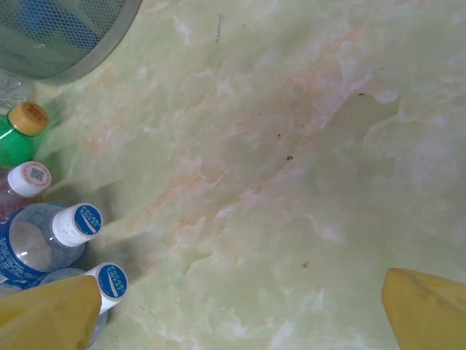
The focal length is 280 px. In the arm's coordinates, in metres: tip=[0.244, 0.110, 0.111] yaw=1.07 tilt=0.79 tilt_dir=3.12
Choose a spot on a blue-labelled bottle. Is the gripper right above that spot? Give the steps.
Blue-labelled bottle: pixel (44, 236)
Where the gripper would land: (306, 265)
Gap right in the picture ≈ -0.188 m
Gap up in the picture ≈ 0.024 m
Picture right, in the arm's axes = (cos(yaw), sin(yaw)) = (cos(1.07), sin(1.07)) = (0.480, 0.877)
Picture up, in the arm's axes = (-sin(yaw), cos(yaw)) = (-0.877, 0.480)
Move = gap right × picture right + gap up × picture up = -0.188 × (0.480, 0.877) + 0.024 × (-0.877, 0.480) = (-0.111, -0.153) m
Goal = tip + move = (0.244, 0.110) + (-0.111, -0.153) = (0.133, -0.043) m
Length of the move = √((-0.111)² + (-0.153)²) = 0.189 m
Lined up (within 0.02 m)? 0.189 ≥ 0.02, so no
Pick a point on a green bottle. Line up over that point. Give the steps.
Green bottle: pixel (25, 122)
Where the gripper would land: (306, 265)
Gap right in the picture ≈ -0.248 m
Gap up in the picture ≈ 0.134 m
Picture right, in the arm's axes = (cos(yaw), sin(yaw)) = (cos(1.07), sin(1.07)) = (0.480, 0.877)
Picture up, in the arm's axes = (-sin(yaw), cos(yaw)) = (-0.877, 0.480)
Move = gap right × picture right + gap up × picture up = -0.248 × (0.480, 0.877) + 0.134 × (-0.877, 0.480) = (-0.237, -0.153) m
Goal = tip + move = (0.244, 0.110) + (-0.237, -0.153) = (0.007, -0.043) m
Length of the move = √((-0.237)² + (-0.153)²) = 0.282 m
Already lined up (within 0.02 m)? 0.282 ≥ 0.02, so no
